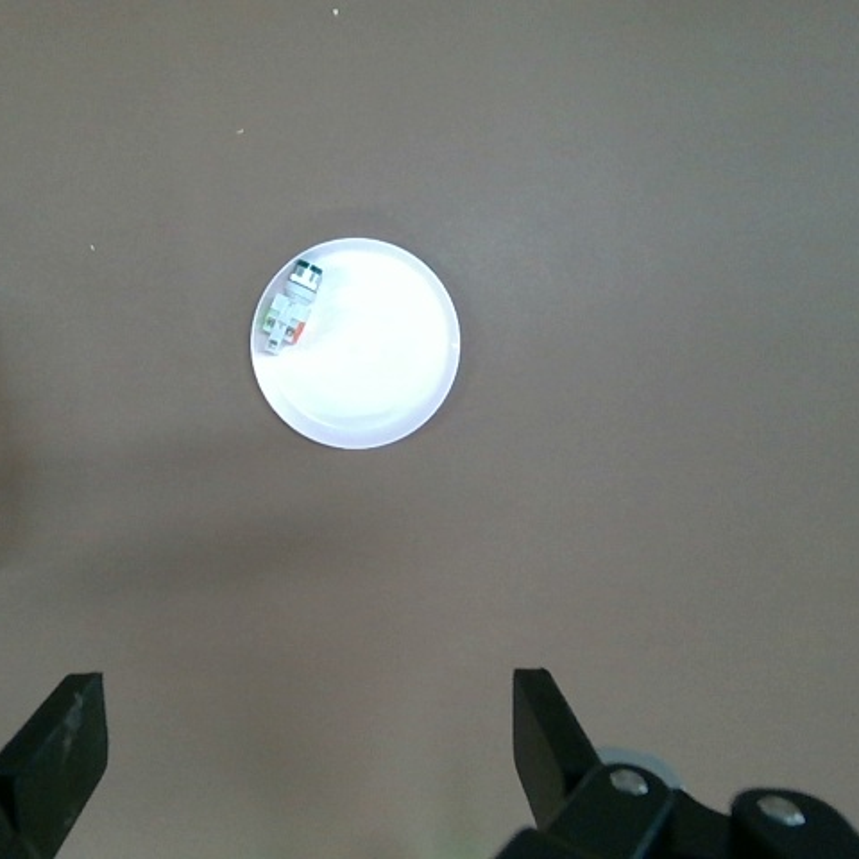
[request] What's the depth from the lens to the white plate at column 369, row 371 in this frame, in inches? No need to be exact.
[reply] Approximately 25 inches.
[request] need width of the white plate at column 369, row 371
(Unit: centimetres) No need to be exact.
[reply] I'd say 18 centimetres.
